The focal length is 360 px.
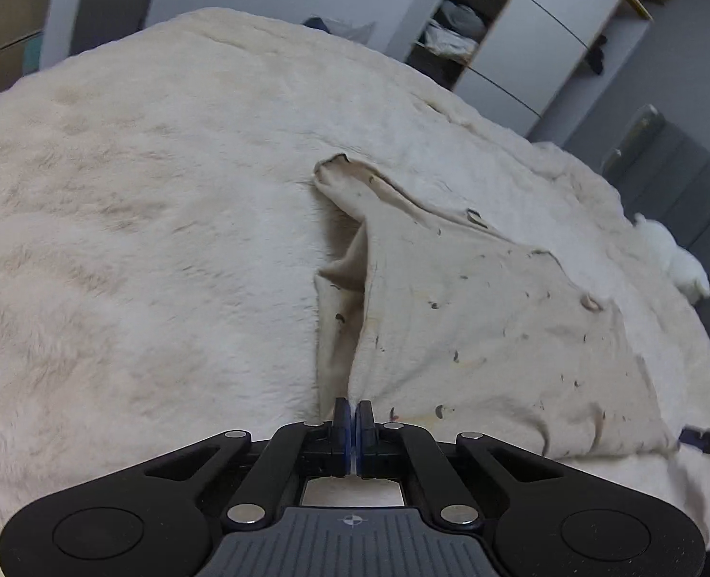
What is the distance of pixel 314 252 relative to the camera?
0.239m

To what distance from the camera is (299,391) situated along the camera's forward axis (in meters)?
0.171

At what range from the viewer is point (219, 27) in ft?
2.077

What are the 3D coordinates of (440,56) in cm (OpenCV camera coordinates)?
(46.2, -128.1, 165.8)

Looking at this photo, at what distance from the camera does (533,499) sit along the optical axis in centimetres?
6.0

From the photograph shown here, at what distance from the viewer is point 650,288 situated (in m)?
0.809

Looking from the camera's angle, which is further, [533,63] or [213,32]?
[533,63]

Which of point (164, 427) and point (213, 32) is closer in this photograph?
point (164, 427)

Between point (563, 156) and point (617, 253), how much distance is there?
0.498 m

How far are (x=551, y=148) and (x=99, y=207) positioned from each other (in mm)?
1470

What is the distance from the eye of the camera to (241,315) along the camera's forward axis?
183 mm

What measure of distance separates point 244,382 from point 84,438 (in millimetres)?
79

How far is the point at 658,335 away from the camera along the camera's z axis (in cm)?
63.4

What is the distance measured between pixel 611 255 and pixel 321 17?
190.6 centimetres

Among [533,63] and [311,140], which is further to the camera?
[533,63]

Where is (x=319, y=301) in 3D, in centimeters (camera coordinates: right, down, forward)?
(-2.1, 0.7, 21.2)

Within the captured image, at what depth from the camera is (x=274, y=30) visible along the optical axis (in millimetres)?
758

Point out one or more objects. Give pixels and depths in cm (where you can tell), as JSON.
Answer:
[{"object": "white soft toy", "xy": [676, 263]}, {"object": "grey headboard", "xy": [690, 177]}, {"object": "fluffy cream blanket", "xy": [150, 249], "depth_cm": 18.1}, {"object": "beige garment", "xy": [485, 330]}]
